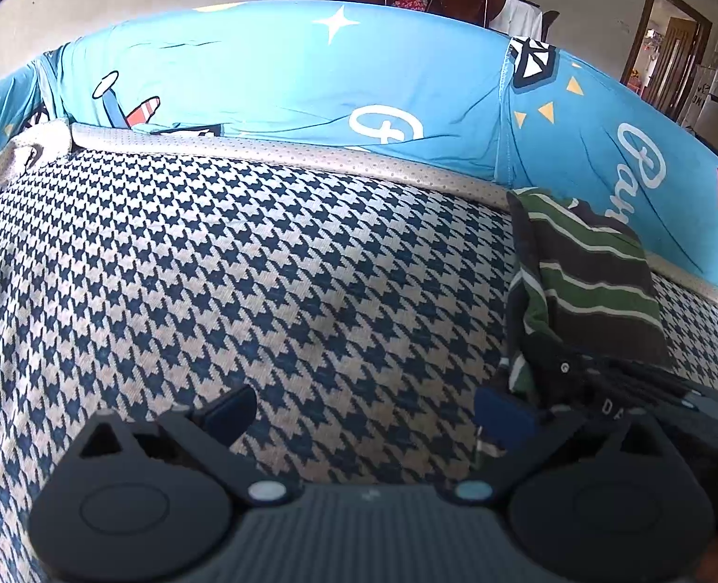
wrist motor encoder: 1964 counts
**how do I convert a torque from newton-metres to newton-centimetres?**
Multiply by 100, since 1 N·m is 100 N·cm.

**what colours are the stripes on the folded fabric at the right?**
green, dark grey and white

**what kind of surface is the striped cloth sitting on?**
It's on a seat or couch covered in dark blue and off-white houndstooth fabric.

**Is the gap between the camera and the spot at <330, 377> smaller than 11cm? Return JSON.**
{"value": false}

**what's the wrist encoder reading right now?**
1964 counts

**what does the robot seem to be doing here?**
handling a striped cloth or garment

